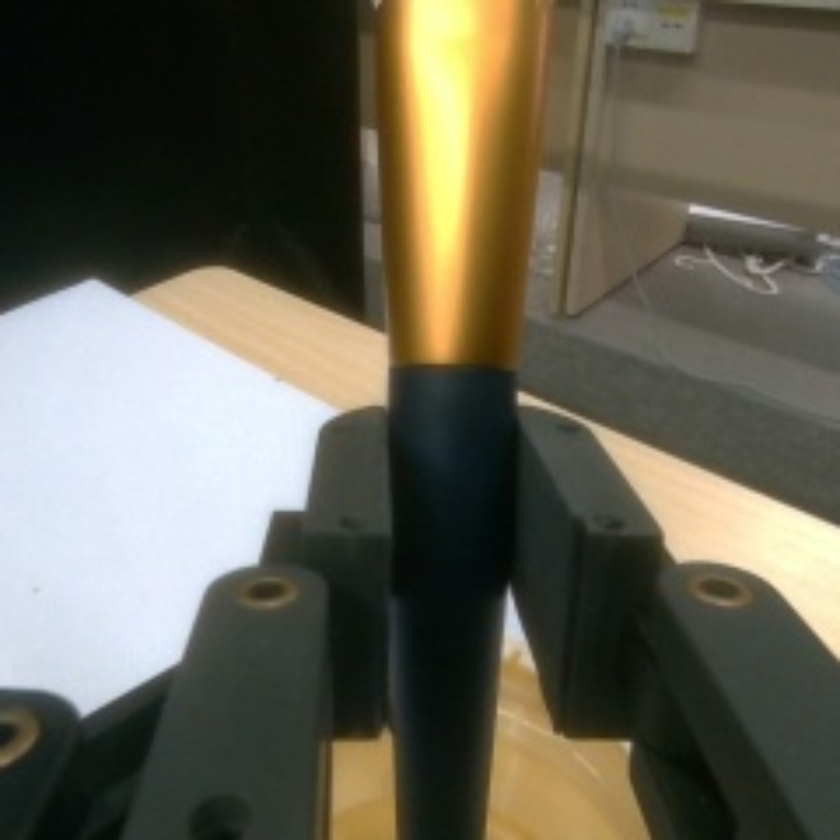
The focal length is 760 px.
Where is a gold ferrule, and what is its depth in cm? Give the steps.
Position in the image: (463, 47)
Opposite edges: (381, 178), (532, 184)
Size in the image = sqrt((532 - 381)^2 + (184 - 178)^2) = 151 px
Physical size: about 1.6 cm
Depth = focal length * physical size / size in the image = 760 * 1.6 / 151 = 8.1 cm
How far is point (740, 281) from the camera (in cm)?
199.3
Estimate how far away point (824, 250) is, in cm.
208.4
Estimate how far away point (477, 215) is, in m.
0.080
